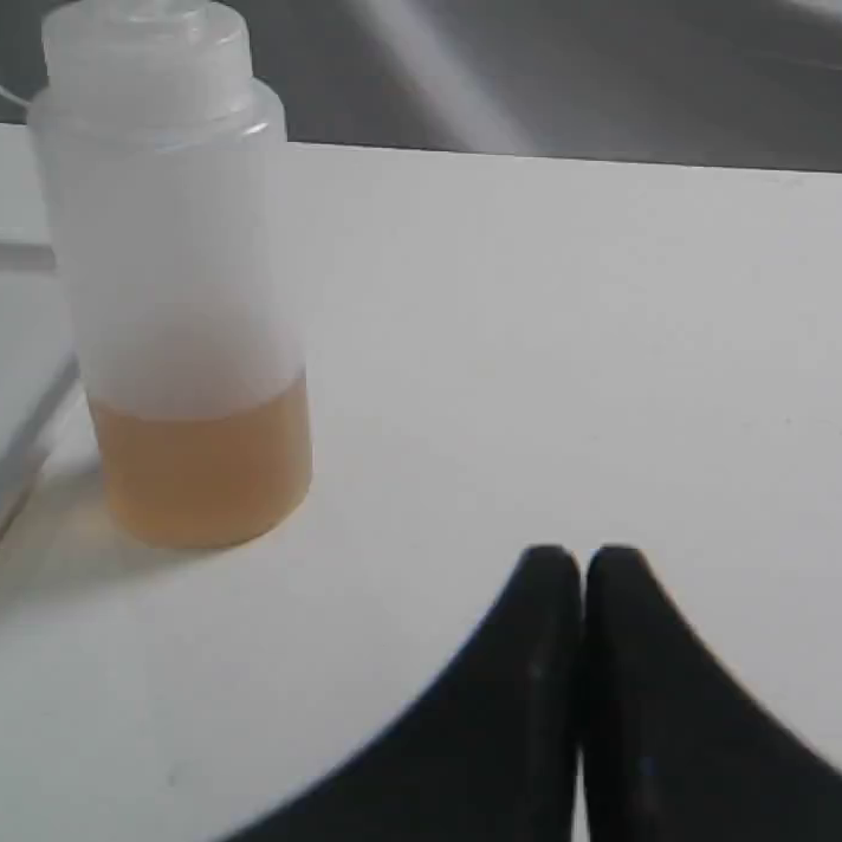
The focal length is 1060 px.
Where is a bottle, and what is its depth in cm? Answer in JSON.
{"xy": [169, 295], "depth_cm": 32.1}
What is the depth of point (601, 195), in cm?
65.2
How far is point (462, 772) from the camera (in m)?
0.078
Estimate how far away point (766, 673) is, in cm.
35.1
